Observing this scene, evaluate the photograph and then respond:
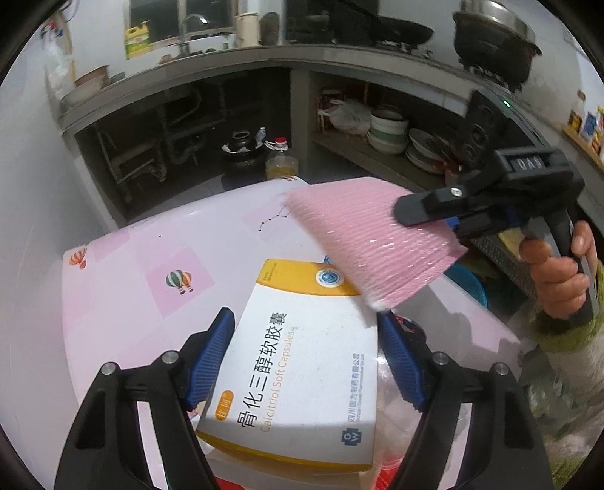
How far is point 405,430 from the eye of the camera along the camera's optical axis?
174 mm

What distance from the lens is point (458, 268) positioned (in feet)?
2.128

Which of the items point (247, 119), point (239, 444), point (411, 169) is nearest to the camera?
point (239, 444)

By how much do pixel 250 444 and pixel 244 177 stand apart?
116.8cm

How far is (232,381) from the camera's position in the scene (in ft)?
0.283

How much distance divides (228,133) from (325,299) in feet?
4.362

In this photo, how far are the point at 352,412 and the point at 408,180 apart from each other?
30.28 inches

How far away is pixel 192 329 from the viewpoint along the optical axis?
0.246 m

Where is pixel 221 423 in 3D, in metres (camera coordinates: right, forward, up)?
(-0.031, 0.070, -0.066)

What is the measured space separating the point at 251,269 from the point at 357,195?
204mm

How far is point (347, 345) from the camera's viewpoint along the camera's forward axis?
0.336ft

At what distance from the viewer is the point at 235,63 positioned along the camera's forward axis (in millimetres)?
689

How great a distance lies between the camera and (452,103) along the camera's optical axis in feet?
1.305

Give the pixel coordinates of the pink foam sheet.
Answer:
(370, 245)

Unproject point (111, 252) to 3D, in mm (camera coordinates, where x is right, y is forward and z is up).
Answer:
(-336, 313, 3)

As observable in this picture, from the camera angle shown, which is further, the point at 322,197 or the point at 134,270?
the point at 134,270

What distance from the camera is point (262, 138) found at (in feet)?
3.403
